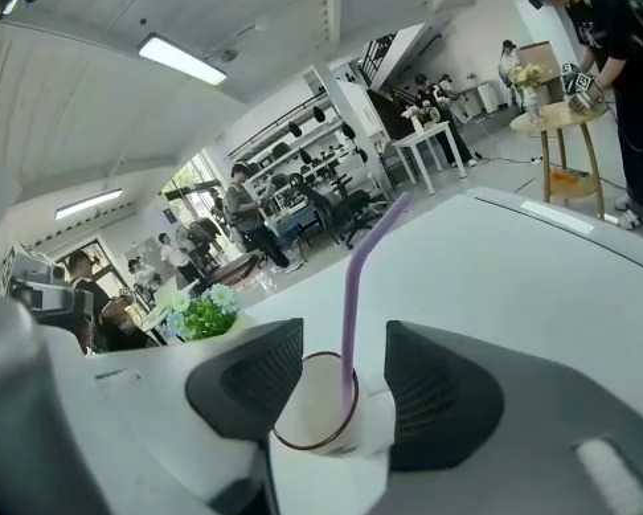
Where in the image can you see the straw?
(351, 321)

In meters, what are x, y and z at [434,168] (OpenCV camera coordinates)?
(1.868, -1.445, 2.803)

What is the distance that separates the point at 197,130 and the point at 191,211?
2482 millimetres

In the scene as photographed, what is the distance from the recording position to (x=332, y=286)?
45.1cm

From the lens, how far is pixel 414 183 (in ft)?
9.00

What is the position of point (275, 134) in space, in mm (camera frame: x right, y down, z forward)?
(-790, -1968, 2898)

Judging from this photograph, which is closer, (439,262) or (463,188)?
(439,262)

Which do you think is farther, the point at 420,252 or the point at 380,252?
the point at 380,252

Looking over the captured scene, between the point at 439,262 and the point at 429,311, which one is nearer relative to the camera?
the point at 429,311

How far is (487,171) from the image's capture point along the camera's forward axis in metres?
1.79

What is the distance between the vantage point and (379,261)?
42.1cm

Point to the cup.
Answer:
(312,420)

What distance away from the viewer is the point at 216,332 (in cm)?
34.1

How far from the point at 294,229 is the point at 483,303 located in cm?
293.8

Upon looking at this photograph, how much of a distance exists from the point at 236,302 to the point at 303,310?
15.0 cm

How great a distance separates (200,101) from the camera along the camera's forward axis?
231.2cm

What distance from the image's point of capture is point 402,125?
4920mm

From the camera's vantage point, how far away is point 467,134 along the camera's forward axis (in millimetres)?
2921

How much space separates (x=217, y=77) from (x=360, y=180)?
87.04 inches
